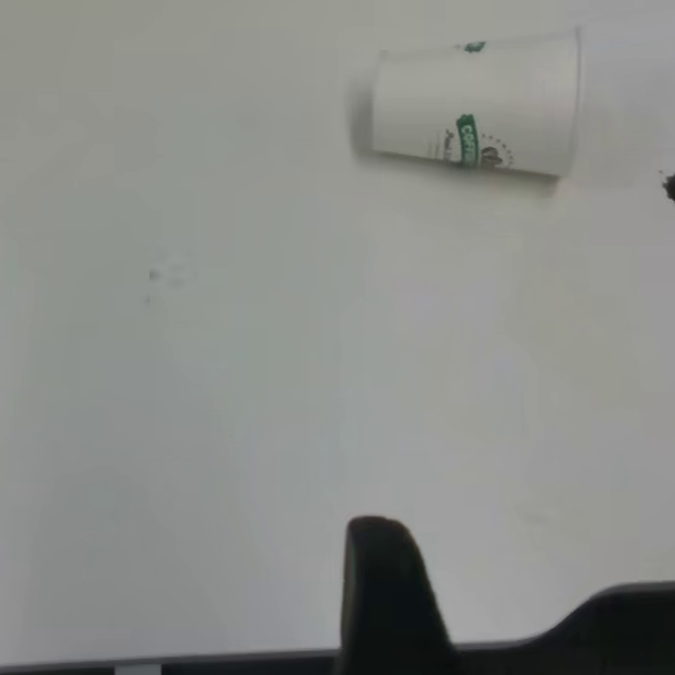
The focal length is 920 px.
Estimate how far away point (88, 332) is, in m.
0.558
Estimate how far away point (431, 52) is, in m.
0.579
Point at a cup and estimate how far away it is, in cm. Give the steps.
Position in the image: (494, 104)
Opposite edges: (373, 96), (578, 103)
Size in pixels = sqrt((578 - 373)^2 + (103 - 96)^2) = 205 px
Real size: about 11.8 cm
Distance from the camera = focal length * real size / size in pixels = 920 * 11.8 / 205 = 53.0 cm
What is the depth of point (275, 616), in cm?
47.4
